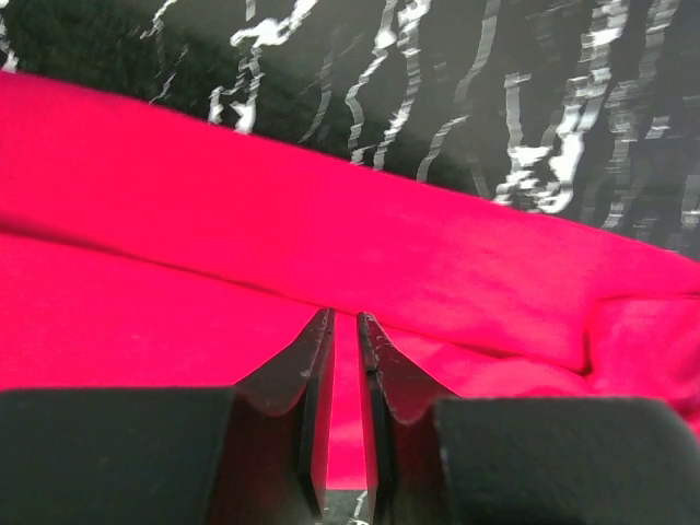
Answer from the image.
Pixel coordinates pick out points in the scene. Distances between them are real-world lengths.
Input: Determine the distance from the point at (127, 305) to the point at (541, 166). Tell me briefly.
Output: Straight line: 23.9 centimeters.
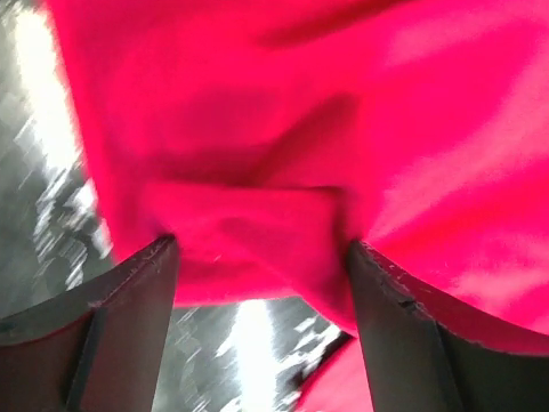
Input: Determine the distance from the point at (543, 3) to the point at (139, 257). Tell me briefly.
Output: Straight line: 14.0 centimeters.
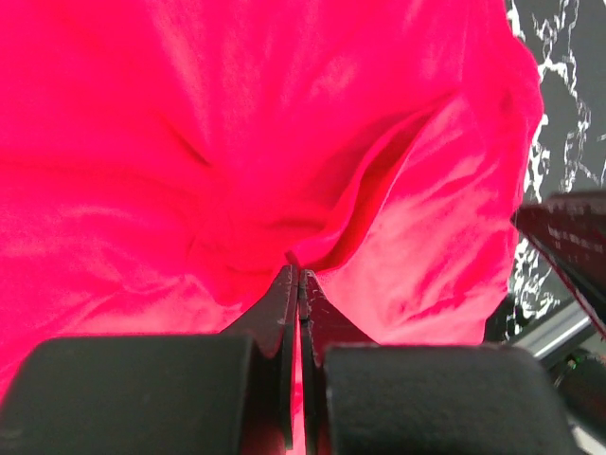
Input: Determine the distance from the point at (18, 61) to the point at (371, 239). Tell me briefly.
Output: Straight line: 18.6 centimeters.
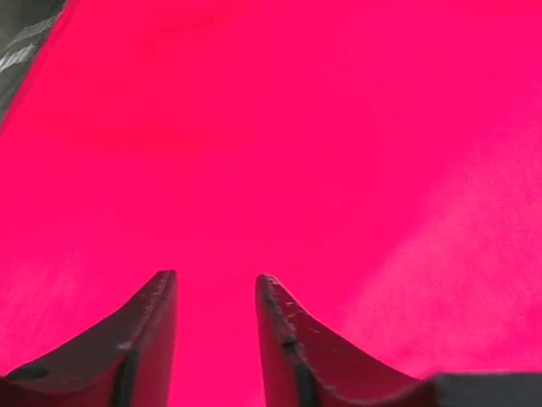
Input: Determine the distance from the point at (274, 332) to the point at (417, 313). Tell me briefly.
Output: Straight line: 18.6 centimeters.
